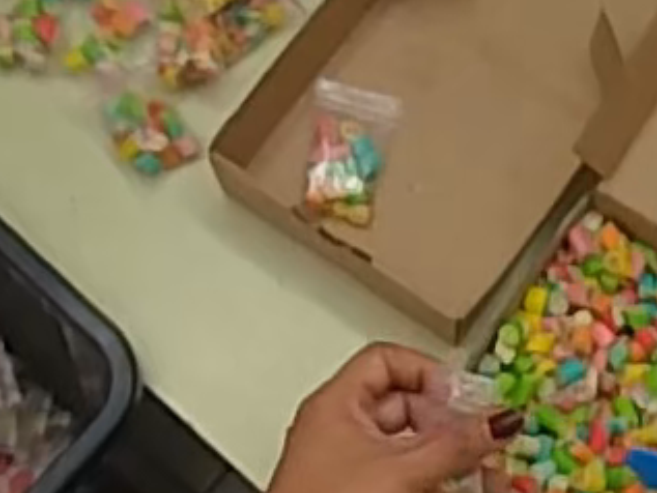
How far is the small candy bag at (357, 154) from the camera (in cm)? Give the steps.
Edges: (360, 88), (325, 228)
Actual span ~ 8.0 cm
Apparent span = sqrt((360 - 325)**2 + (228 - 88)**2) = 144 px
Focal length ~ 1280 px
Distance = focal length * actual span / apparent span = 1280 * 8.0 / 144 = 71.1 cm
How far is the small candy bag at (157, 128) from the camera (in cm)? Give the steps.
Edges: (129, 87), (167, 175)
Actual span ~ 5.3 cm
Apparent span = sqrt((167 - 129)**2 + (175 - 87)**2) = 96 px
Distance = focal length * actual span / apparent span = 1280 * 5.3 / 96 = 70.7 cm
